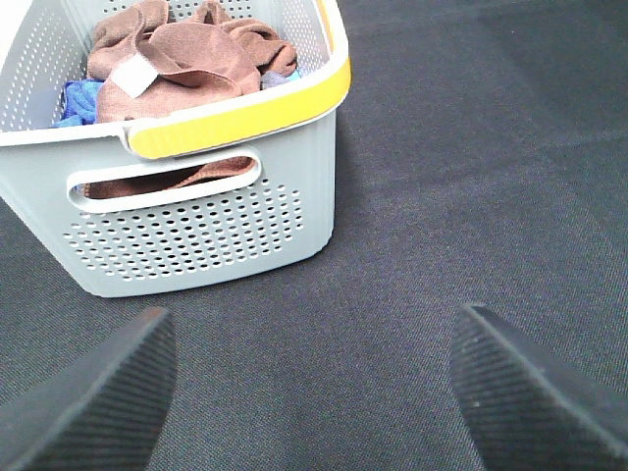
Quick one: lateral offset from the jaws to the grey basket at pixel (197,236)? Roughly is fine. 8 cm to the left.
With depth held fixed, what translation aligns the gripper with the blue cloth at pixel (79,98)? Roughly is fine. 22 cm to the left, then 1 cm up.
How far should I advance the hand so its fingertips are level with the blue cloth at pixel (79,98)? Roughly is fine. About 39 cm.
